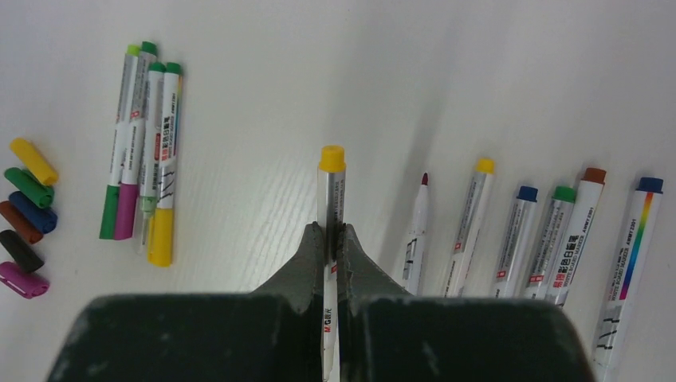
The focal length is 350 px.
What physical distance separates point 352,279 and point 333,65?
166 millimetres

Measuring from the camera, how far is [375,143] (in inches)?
8.35

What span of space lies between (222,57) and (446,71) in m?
0.147

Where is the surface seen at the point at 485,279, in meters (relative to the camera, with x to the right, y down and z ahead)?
(0.087, 0.051, 0.199)

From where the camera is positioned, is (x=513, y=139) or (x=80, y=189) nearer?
(x=513, y=139)

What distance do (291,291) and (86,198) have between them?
258 millimetres

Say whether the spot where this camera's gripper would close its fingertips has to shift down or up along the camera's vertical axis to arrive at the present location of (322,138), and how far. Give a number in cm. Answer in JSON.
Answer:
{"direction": "up", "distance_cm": 5.1}

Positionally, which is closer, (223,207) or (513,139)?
(513,139)

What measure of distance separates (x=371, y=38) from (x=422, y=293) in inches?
6.24

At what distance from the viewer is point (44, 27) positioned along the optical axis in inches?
10.49

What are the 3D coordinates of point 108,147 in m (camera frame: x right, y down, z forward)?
(-0.170, -0.034, 0.256)

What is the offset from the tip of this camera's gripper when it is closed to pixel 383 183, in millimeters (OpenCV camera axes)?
(31, -22, 62)

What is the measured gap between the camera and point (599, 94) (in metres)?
0.185

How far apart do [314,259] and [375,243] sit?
0.117m

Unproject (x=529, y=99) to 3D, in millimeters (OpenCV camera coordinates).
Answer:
(109, -52, 193)

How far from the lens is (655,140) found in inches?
7.09

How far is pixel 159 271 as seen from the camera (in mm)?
249

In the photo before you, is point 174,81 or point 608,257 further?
point 174,81

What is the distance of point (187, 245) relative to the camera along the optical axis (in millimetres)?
243

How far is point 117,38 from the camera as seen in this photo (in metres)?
0.252

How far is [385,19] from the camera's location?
0.687ft

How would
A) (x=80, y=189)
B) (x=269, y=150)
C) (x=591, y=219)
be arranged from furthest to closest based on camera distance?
(x=80, y=189)
(x=269, y=150)
(x=591, y=219)

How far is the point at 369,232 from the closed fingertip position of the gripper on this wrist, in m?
0.069

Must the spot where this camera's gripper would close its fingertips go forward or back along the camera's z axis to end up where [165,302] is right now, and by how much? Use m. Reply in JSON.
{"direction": "back", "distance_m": 0.115}

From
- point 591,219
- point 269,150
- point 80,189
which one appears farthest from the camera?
point 80,189

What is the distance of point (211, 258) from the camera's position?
239 millimetres

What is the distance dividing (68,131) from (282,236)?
191 mm
